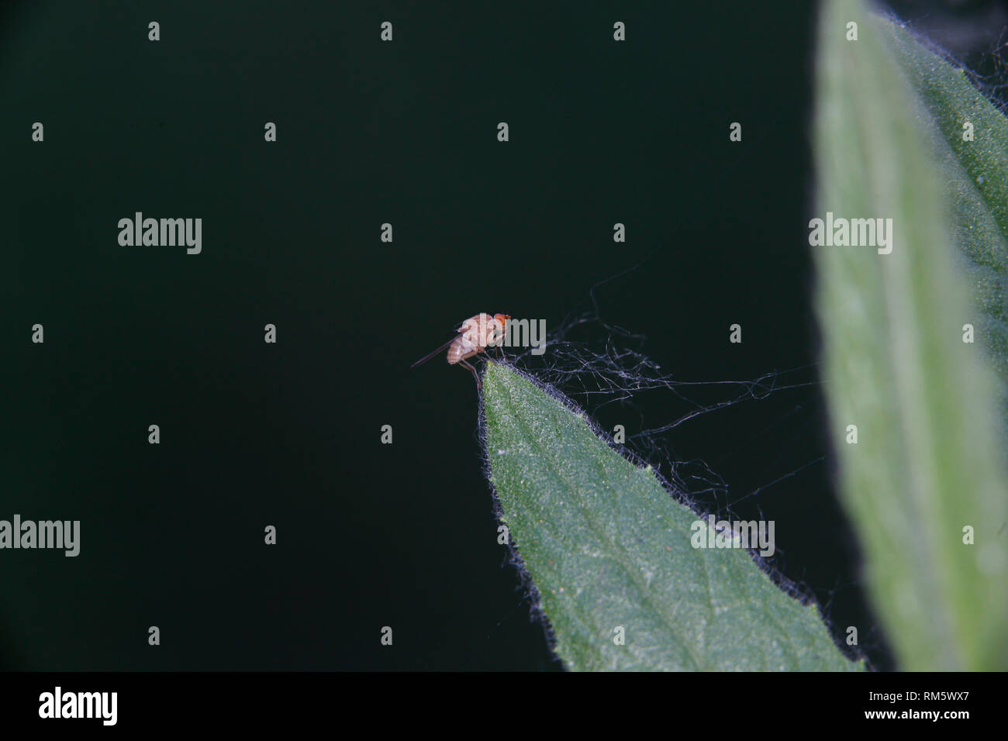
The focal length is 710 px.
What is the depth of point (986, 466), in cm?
2.9
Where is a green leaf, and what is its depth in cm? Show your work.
Pixel: (631, 553)
Opposite edges: (483, 415), (855, 669)
Size in the image = √((855 - 483)² + (669 - 415)²) = 450 px
Real size ≈ 2.0 cm
Depth = focal length · real size / size in the image = 710 · 2.0 / 450 = 3.2 cm
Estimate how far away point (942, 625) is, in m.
0.028
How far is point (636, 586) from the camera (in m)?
0.031
